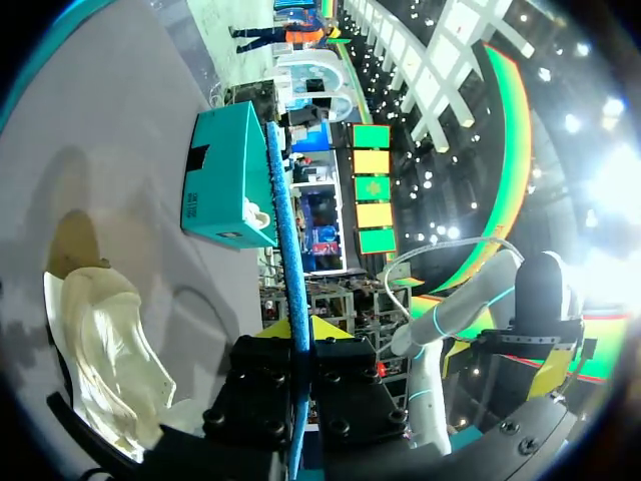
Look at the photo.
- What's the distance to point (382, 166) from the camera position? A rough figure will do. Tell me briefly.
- Looks like 23 feet.
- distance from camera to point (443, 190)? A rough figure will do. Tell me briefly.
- About 17 feet from the camera.
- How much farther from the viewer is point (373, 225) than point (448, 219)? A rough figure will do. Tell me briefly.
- Around 6 feet, I think.
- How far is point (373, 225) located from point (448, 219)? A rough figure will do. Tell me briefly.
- roughly 9 feet
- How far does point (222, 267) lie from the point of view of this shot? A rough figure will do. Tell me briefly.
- Roughly 2 feet from the viewpoint.
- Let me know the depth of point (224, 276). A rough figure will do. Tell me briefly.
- 2 feet, roughly.
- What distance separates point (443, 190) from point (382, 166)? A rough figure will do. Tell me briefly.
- Estimated: 8 feet.
